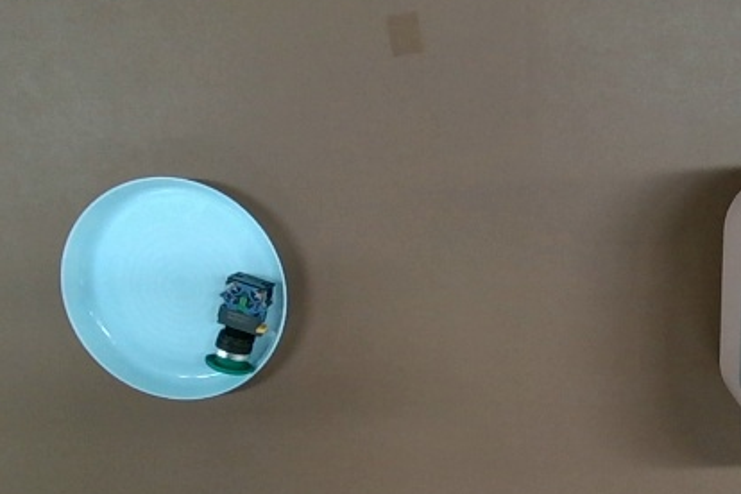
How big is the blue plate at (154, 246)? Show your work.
Physical size ≈ 18.5 cm
Edges: (61, 288), (285, 288)
Size in the image = 285 − 61 = 224 px
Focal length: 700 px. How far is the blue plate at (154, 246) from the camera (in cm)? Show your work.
Depth = focal length × physical size ÷ size in the image = 700 × 18.5 ÷ 224 = 57.8 cm
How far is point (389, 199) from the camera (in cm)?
55.7
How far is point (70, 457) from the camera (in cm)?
62.4
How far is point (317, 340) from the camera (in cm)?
58.9
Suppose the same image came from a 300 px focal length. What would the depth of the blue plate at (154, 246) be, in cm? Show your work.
Depth = focal length × physical size ÷ size in the image = 300 × 18.5 ÷ 224 = 24.8 cm
